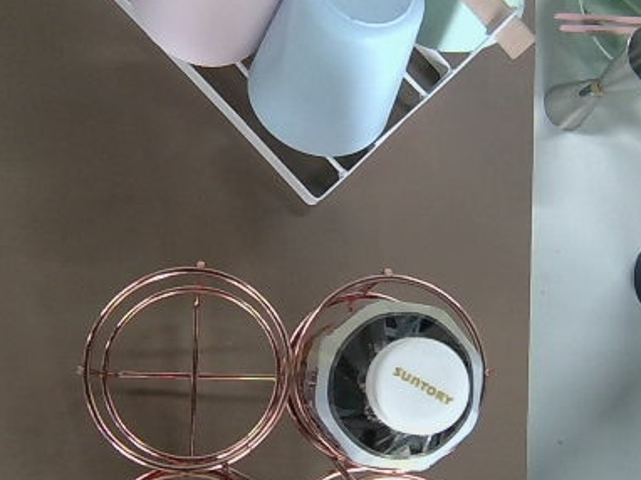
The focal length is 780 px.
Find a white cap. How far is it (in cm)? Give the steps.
Pixel: (418, 378)
Opposite edges: (366, 386), (470, 386)
Size in the image = 470 - 366 = 104 px
Physical size ~ 3.9 cm
Depth = focal length * physical size / size in the image = 780 * 3.9 / 104 = 29.2 cm
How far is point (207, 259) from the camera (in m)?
0.468
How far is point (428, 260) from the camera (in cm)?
50.6
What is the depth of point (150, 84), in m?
0.469
